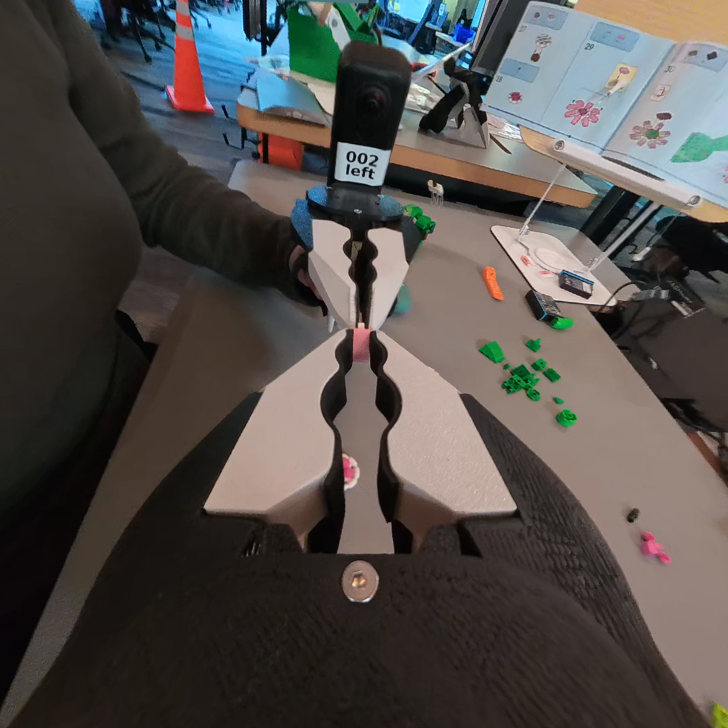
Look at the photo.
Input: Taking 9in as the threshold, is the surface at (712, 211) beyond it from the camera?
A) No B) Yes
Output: B) Yes
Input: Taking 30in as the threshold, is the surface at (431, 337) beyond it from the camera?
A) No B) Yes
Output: A) No
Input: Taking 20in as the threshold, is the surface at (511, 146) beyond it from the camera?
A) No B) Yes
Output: B) Yes
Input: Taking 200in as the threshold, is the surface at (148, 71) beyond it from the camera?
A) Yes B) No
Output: B) No
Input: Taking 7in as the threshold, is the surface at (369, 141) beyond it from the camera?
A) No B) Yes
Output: B) Yes
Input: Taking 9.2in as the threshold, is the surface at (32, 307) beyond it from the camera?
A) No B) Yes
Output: A) No
